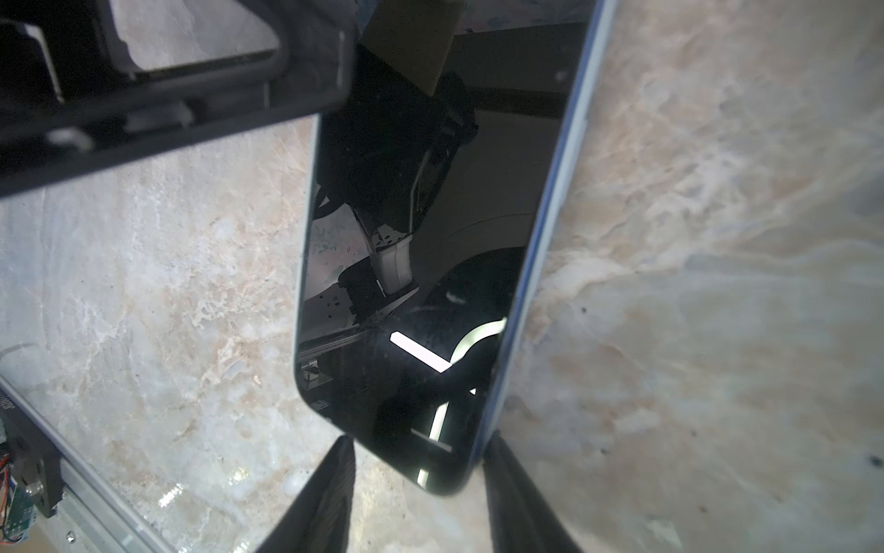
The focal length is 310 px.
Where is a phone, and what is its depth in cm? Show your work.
Location: (385, 271)
Edges: (358, 440), (481, 32)
Span in the image = sqrt((481 - 358)^2 + (440 - 32)^2) = 426 px
Actual span: about 12.8 cm
Distance from the camera = focal length * actual span / span in the image = 310 * 12.8 / 426 = 9.3 cm
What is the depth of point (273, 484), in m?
0.150
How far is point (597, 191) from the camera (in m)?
0.077
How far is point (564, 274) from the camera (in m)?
0.084
